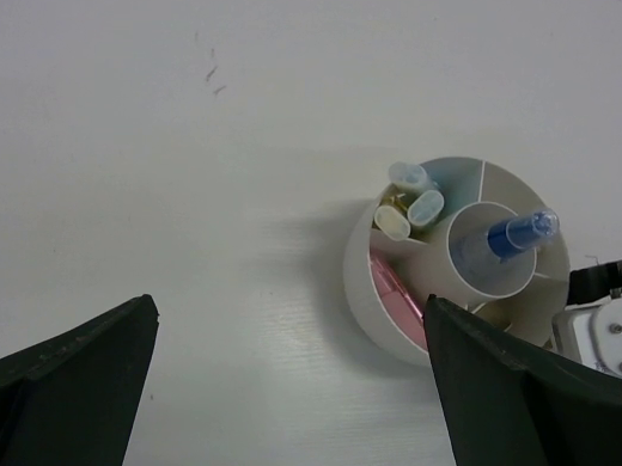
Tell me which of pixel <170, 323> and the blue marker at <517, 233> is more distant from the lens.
pixel <170, 323>
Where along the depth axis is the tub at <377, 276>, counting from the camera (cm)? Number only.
32.4
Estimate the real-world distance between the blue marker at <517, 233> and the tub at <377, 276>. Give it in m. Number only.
0.097
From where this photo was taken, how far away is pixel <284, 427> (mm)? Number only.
350
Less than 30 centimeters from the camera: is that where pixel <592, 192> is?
no
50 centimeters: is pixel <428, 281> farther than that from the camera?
no
